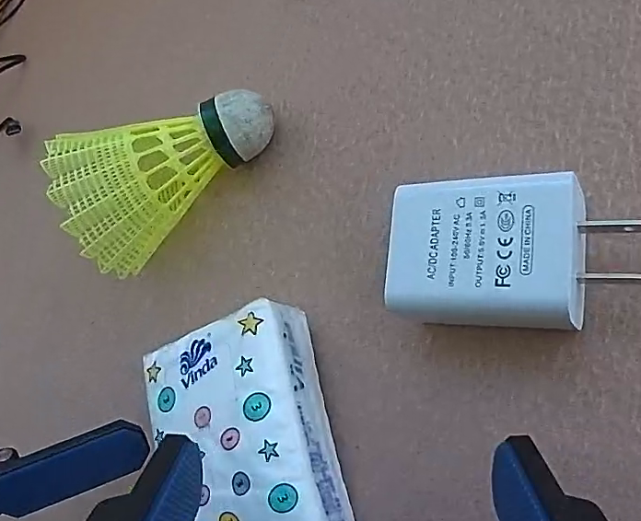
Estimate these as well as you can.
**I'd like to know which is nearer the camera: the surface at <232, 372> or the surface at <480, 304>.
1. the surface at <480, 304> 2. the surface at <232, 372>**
1

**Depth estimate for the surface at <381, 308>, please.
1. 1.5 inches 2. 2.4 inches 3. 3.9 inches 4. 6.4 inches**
4

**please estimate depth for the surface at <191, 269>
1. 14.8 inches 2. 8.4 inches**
2

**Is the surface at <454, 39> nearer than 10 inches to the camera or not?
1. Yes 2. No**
1

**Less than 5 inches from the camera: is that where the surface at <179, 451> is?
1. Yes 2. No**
1

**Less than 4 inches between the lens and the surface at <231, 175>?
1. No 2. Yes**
1

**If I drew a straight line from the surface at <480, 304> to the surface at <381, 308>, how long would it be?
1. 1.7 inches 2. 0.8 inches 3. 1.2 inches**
1

